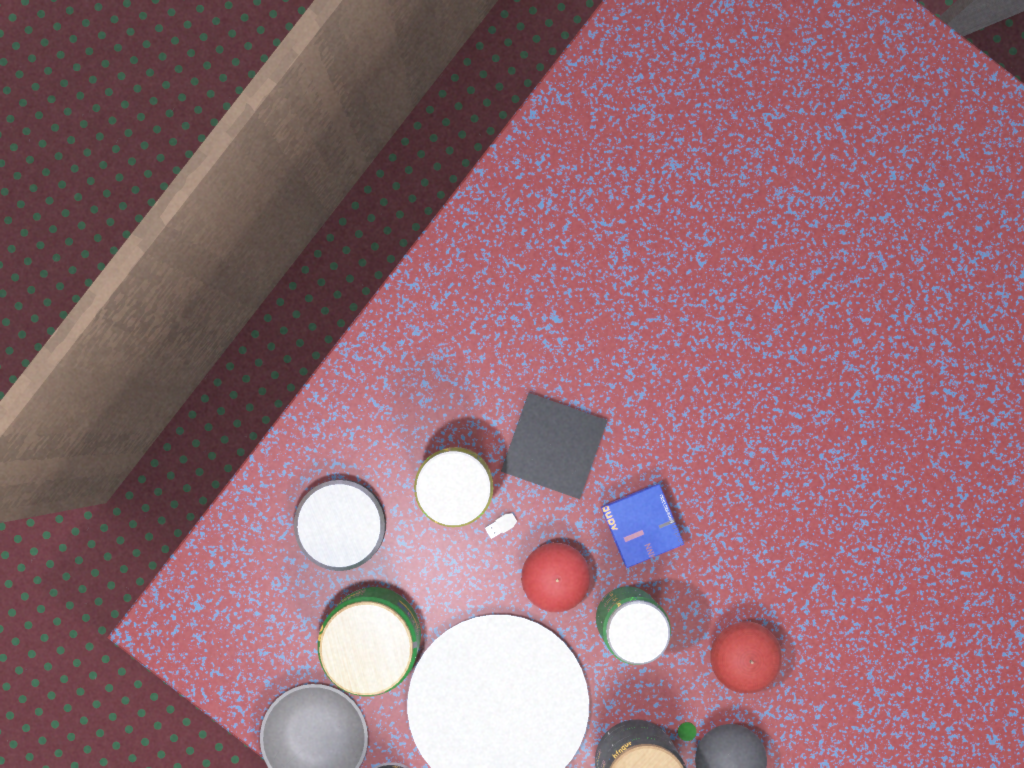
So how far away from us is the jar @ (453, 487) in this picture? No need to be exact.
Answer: 6 ft.
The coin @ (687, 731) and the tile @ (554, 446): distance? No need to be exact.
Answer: 1 ft.
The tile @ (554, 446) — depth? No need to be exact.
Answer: 6 ft.
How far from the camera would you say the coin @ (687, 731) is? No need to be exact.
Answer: 6 ft.
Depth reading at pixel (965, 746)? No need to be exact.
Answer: 6 ft.
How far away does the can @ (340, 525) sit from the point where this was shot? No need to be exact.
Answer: 6 ft.
